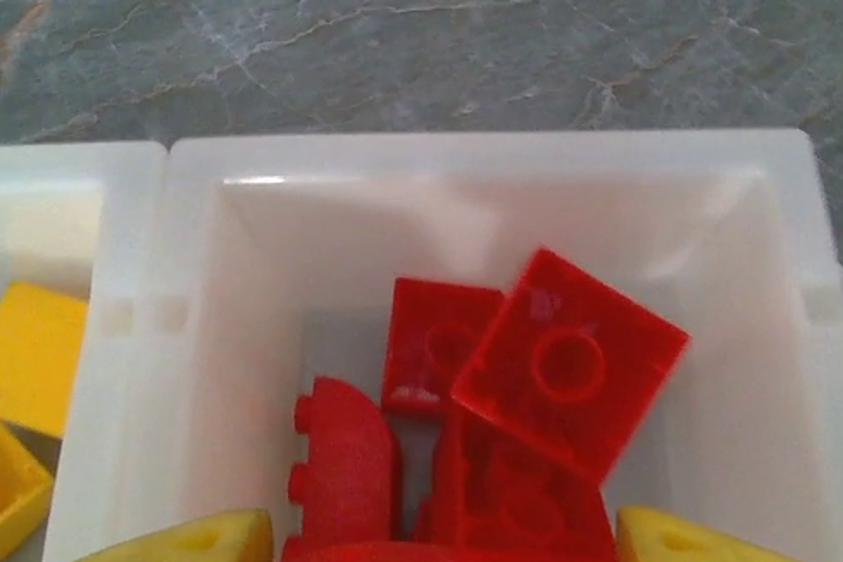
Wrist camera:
If the red lego @ (440, 318) were turned to face away from the yellow-orange lego @ (18, 374), which way would it face in the image, left or right?
Right.
Counting sideways only, which of the yellow-orange lego @ (18, 374) or the red lego @ (440, 318) sits farther from the left side of the frame?
The red lego.
